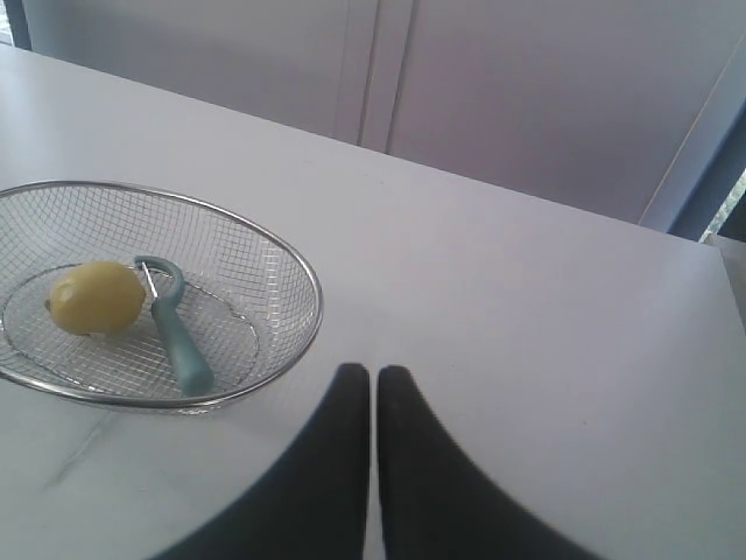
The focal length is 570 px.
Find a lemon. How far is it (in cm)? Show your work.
Position in the image: (99, 296)
Edges: (96, 261), (96, 333)
Span in pixels = 333 - 261 = 72 px
Actual span ≈ 5.4 cm
Depth = focal length × actual span / span in pixels = 570 × 5.4 / 72 = 42.8 cm
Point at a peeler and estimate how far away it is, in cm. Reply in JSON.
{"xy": [195, 378], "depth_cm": 41.3}
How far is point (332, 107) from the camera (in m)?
1.228
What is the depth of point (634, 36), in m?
1.012
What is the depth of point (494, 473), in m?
0.425
